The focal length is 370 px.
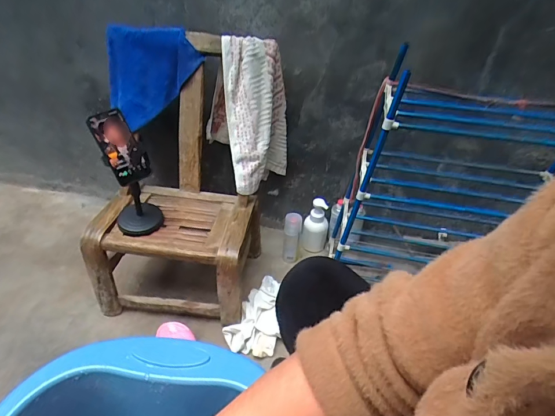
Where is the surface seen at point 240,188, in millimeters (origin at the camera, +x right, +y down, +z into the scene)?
(-98, -52, 976)

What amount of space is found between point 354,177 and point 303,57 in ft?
1.17

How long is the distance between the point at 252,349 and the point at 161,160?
0.65 metres

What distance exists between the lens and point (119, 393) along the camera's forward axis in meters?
0.44

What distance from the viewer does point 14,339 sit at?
38.93 inches

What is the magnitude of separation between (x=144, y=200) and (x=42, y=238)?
48.2cm

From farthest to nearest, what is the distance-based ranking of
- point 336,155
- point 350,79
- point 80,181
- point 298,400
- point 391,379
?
point 80,181, point 336,155, point 350,79, point 298,400, point 391,379

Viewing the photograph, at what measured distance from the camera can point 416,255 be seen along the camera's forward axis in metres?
1.18

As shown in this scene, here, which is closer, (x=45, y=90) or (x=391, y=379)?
(x=391, y=379)

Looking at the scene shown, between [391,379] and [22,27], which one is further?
[22,27]

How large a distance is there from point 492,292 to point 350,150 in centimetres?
94.9

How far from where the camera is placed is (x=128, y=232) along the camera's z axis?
92.1cm

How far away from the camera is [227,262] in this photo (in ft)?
2.89

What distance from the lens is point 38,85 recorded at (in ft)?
3.81

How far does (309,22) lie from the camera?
2.920ft

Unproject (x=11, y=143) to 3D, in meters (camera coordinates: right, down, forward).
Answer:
(-0.942, -0.227, 1.321)

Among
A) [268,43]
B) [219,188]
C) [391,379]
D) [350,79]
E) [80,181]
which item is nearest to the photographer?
[391,379]

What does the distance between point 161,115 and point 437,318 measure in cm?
96.5

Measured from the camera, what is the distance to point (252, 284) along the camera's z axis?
3.856 feet

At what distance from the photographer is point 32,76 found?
3.734ft

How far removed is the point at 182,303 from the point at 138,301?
12.0 centimetres

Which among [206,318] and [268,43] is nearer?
[268,43]

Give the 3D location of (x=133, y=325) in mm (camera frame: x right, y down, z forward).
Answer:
(-396, 324, 1024)
